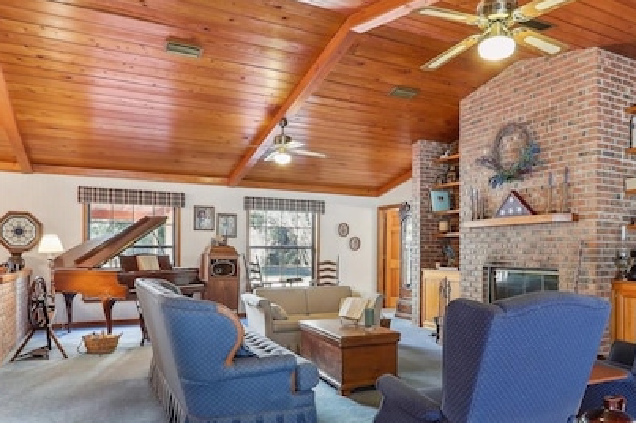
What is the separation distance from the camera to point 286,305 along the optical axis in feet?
18.7

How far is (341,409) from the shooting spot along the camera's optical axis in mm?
3542

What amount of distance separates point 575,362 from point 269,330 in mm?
3483

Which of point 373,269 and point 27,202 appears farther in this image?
point 373,269

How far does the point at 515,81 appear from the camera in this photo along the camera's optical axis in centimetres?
540

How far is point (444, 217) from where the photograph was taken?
7.49 metres

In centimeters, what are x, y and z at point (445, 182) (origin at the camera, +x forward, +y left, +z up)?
(747, -204, 45)

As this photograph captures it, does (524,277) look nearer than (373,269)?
Yes

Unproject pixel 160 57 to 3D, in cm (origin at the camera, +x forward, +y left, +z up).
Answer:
(525, 159, 155)

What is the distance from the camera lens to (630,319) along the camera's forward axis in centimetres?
413

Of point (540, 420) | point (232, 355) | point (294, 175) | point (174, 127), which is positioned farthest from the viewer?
point (294, 175)

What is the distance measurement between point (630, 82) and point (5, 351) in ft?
23.2

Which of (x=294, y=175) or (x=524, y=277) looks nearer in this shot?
(x=524, y=277)

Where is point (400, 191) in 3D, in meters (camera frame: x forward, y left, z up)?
(9.39, -1.64, 0.37)

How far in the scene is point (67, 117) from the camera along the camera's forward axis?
6.38 meters

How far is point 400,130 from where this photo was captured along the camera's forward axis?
7.19 meters

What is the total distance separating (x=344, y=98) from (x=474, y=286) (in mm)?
2878

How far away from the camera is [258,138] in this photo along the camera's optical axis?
7212 millimetres

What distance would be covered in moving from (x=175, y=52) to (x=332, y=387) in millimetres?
3614

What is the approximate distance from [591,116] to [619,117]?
1.11 feet

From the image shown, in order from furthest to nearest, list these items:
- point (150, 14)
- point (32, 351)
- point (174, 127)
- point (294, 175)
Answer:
1. point (294, 175)
2. point (174, 127)
3. point (32, 351)
4. point (150, 14)

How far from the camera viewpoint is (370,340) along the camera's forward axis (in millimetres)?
3958

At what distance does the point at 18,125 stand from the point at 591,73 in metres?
6.59
